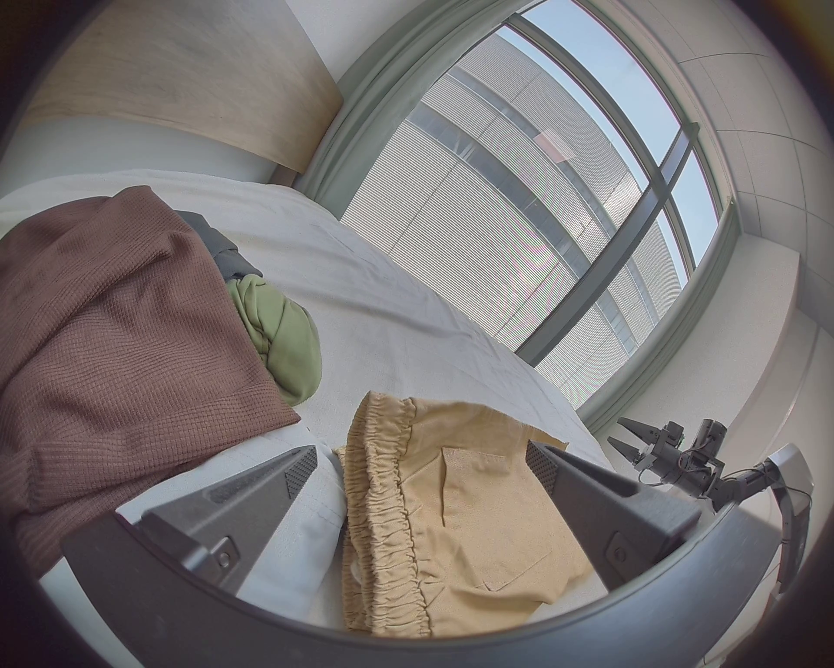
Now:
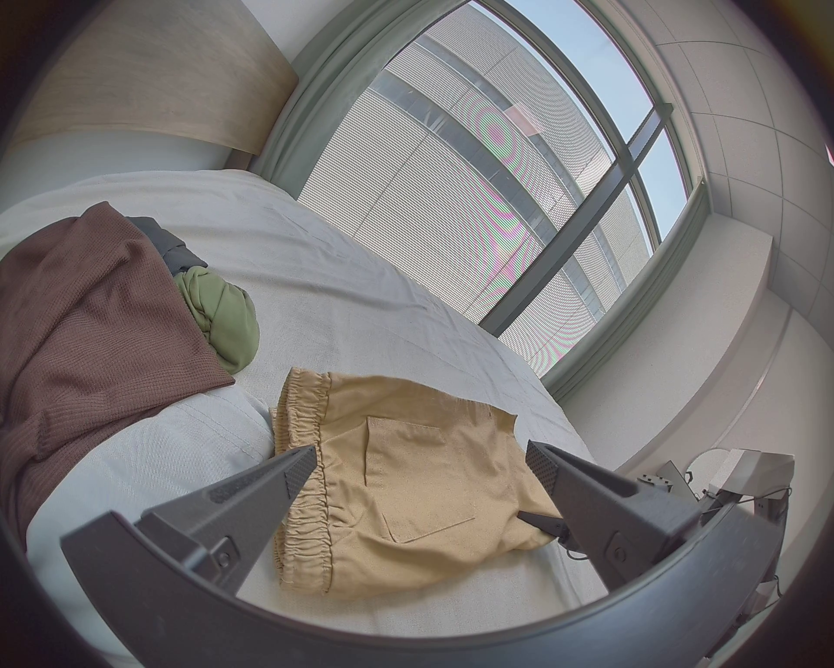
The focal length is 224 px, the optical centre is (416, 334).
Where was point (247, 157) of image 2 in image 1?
[292, 175]
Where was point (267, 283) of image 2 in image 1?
[322, 301]
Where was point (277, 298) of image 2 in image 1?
[334, 319]
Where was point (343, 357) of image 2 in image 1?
[406, 388]
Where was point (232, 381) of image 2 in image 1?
[297, 419]
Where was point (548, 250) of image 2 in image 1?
[585, 279]
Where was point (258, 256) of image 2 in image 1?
[310, 272]
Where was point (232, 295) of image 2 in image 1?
[294, 313]
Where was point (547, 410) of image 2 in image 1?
[585, 444]
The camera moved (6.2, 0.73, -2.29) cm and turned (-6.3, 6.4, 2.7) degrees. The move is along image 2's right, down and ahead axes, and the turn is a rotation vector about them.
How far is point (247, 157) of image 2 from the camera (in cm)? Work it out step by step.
Match in image 1: (292, 175)
Lens distortion: too large to triangulate
Estimated depth ≈ 63.9 cm
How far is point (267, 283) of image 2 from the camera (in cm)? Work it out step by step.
Match in image 1: (322, 301)
Lens distortion: too large to triangulate
Estimated depth ≈ 31.1 cm
